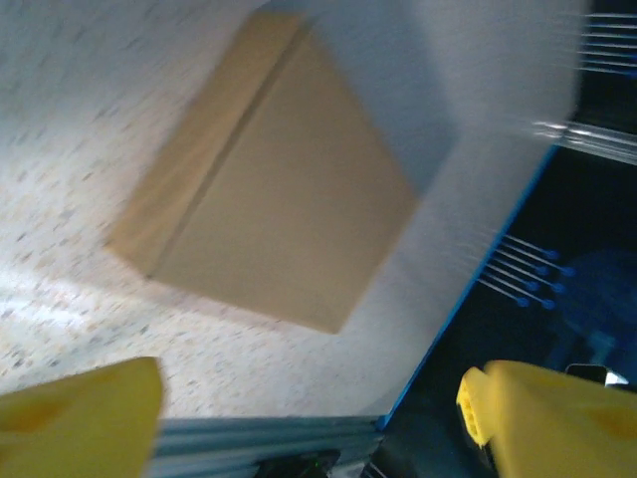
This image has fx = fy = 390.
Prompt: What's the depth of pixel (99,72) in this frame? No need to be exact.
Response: 163 mm.

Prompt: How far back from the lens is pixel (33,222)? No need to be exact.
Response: 169 mm.

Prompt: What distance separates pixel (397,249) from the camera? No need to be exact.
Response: 449 mm.

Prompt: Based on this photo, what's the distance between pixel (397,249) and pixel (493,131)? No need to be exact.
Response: 219 mm.

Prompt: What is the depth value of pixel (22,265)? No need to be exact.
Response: 173 mm.

